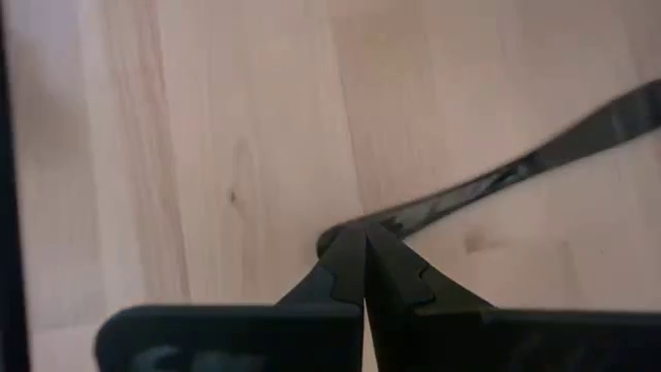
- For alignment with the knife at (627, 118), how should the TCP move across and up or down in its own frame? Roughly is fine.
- You'd move 13 cm right and 3 cm up.
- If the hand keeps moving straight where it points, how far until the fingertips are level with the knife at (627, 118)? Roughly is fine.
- 6 cm more.
